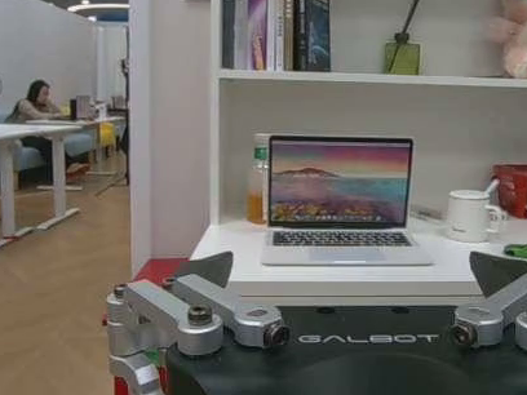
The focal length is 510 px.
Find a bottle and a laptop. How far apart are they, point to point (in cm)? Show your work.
Bottle: at (260, 173), depth: about 114.4 cm
Laptop: at (340, 190), depth: about 107.1 cm
Gap across the image: about 18.0 cm
Depth gap = 114.4 - 107.1 = 7.3 cm
Distance = sqrt(gap across the image^2 + depth gap^2) = sqrt(18.0^2 + 7.3^2) = 19.4 cm
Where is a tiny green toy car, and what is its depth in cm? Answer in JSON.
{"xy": [526, 248], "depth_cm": 95.2}
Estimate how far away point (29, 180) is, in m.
5.48
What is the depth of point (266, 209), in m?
1.14
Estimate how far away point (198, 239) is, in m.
1.39
